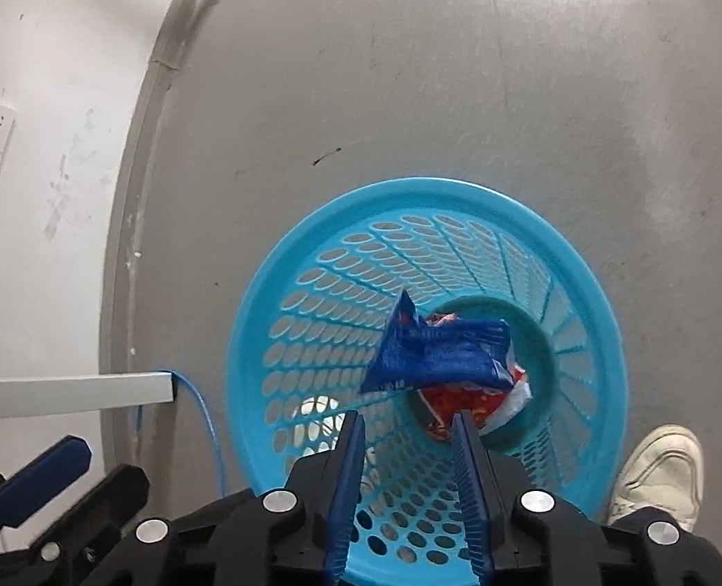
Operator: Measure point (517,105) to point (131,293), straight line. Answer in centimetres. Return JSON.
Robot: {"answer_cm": 72.9}
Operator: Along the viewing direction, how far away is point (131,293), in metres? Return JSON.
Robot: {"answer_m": 0.740}
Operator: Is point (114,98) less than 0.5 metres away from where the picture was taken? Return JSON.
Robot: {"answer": false}
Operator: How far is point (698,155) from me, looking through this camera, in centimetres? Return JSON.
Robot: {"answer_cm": 35.6}
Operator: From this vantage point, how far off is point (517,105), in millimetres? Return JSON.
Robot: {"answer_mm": 463}
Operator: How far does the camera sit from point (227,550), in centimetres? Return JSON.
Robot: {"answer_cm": 6.1}
